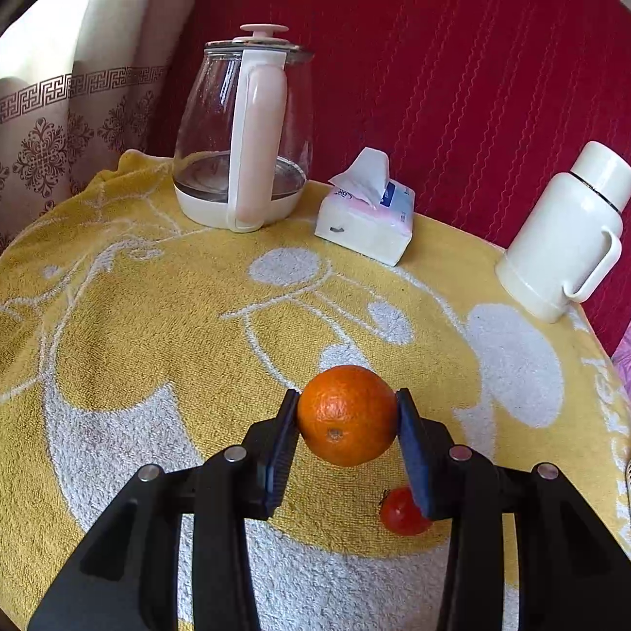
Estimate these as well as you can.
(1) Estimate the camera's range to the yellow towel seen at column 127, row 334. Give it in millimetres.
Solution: 156 mm, roughly.
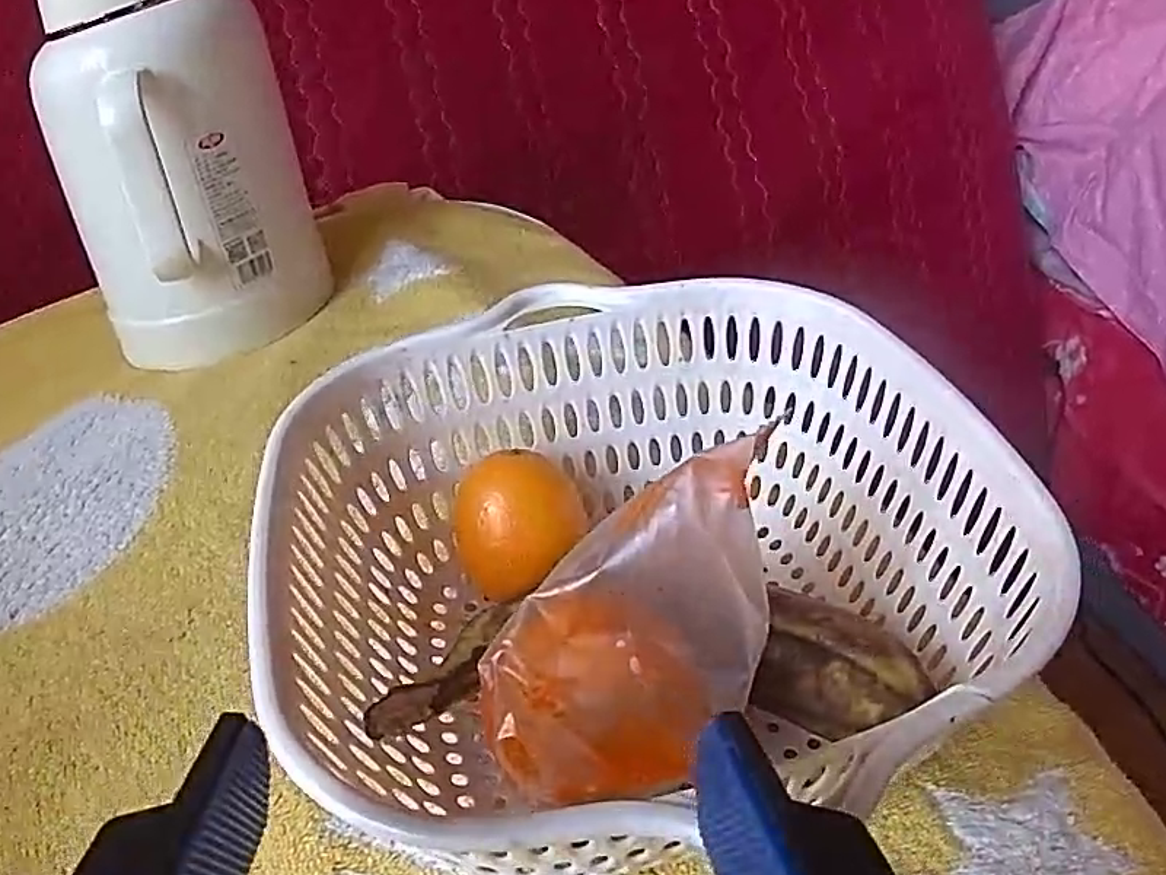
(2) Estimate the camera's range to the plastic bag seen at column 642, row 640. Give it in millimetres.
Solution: 163 mm, roughly.
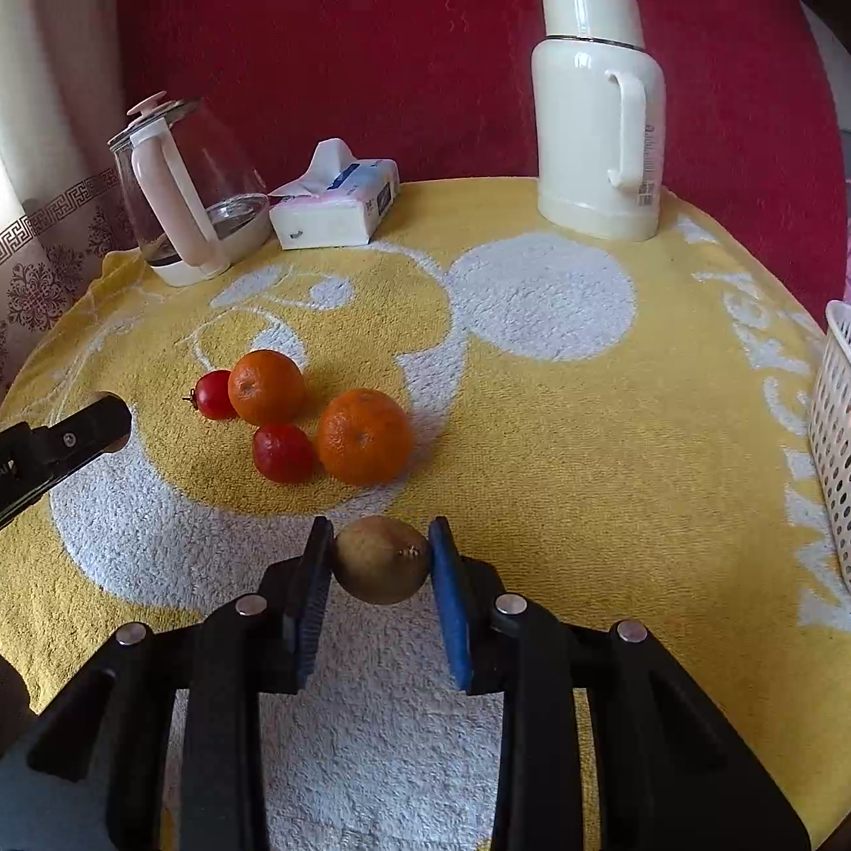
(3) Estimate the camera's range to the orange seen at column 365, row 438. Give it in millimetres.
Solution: 156 mm, roughly.
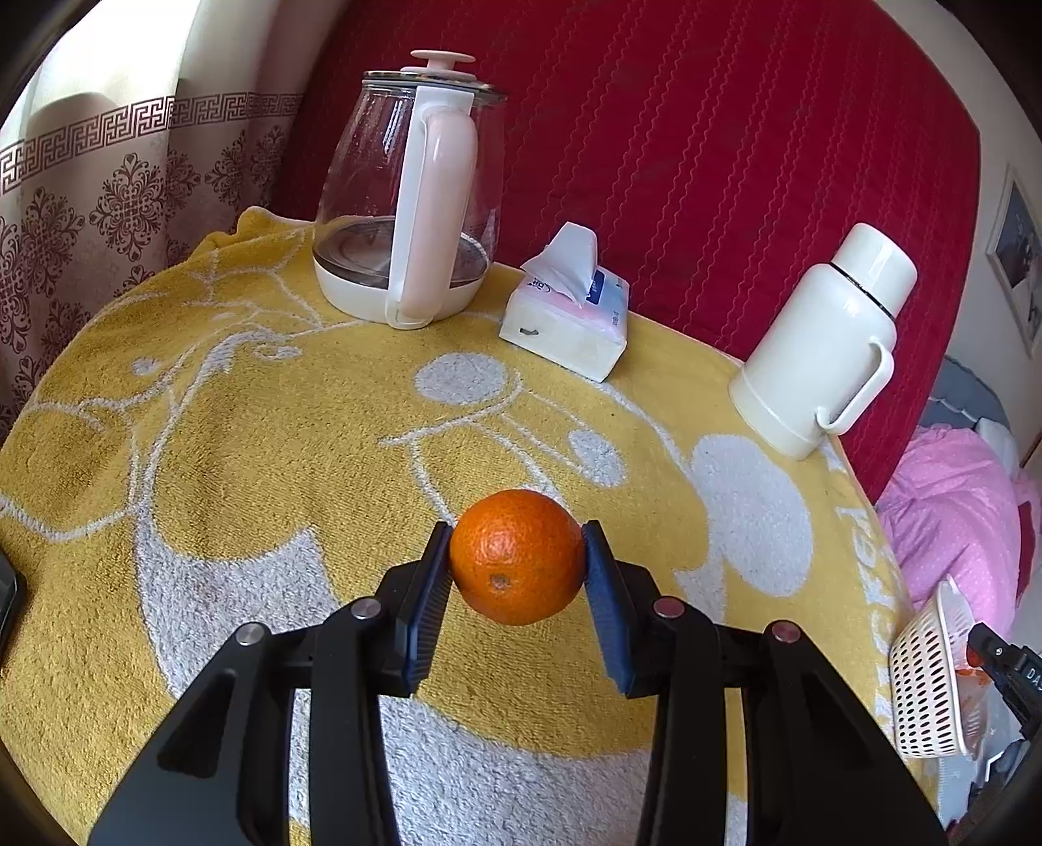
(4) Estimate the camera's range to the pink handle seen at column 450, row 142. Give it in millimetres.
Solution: 160 mm, roughly.
